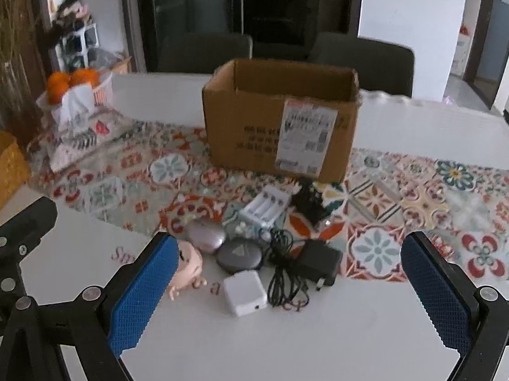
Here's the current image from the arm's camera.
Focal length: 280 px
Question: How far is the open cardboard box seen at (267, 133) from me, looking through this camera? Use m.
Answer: 0.421 m

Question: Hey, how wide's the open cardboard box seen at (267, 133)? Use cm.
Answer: 23.2 cm

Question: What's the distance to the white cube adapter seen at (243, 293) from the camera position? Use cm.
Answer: 28.2 cm

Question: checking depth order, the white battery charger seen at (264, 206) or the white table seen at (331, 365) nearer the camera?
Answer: the white table

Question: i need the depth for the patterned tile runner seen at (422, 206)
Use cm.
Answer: 43.2 cm

